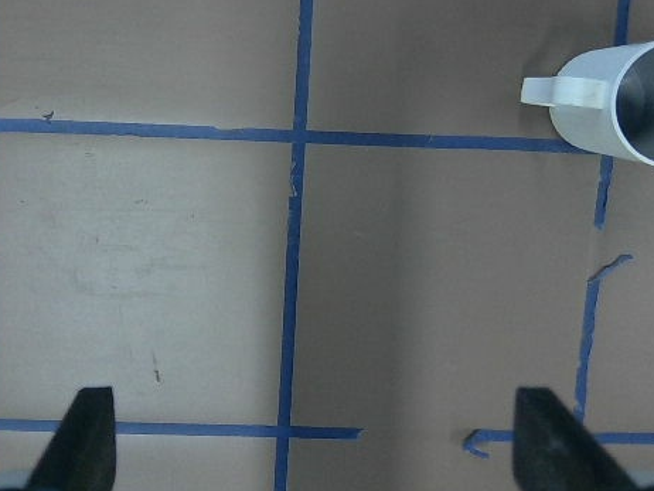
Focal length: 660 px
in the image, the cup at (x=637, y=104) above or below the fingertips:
above
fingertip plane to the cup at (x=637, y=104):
350 mm
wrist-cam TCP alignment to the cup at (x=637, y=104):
right: 273 mm / up: 67 mm
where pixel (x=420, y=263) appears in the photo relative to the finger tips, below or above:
above
